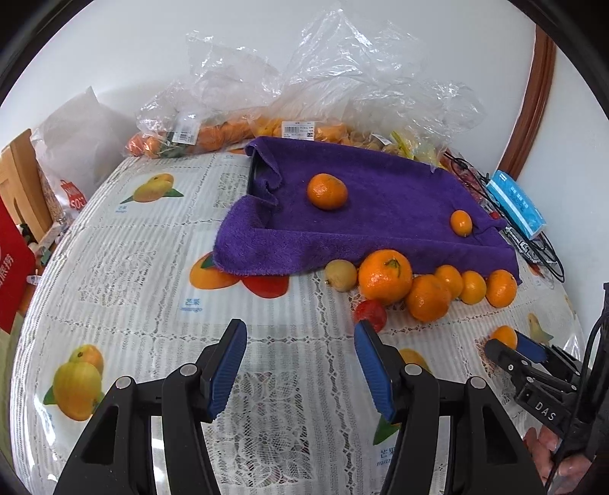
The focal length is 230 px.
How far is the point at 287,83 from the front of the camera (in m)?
0.23

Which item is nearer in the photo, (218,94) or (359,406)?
(359,406)

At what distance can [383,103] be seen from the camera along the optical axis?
0.29 metres

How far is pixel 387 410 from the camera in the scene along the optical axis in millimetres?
64

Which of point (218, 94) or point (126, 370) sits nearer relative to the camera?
point (126, 370)

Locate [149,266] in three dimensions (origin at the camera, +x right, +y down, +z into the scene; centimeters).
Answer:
(-13.1, 0.2, 17.2)

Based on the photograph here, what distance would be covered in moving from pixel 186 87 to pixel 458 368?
43.7cm

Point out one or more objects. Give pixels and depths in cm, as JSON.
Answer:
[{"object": "small red fruit", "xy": [370, 313], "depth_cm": 15.5}]

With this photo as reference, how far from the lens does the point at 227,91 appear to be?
0.747 ft

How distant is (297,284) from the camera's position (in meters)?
0.18

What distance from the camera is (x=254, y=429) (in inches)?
4.33

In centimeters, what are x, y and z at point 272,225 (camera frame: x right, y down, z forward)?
(-2.6, -3.6, 21.6)

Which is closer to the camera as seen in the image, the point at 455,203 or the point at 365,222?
the point at 365,222

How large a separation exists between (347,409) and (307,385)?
3.0 cm

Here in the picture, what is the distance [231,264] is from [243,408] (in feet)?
0.35

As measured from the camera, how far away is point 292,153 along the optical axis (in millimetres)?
301

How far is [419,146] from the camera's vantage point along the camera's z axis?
315mm

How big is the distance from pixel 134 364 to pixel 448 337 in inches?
9.75
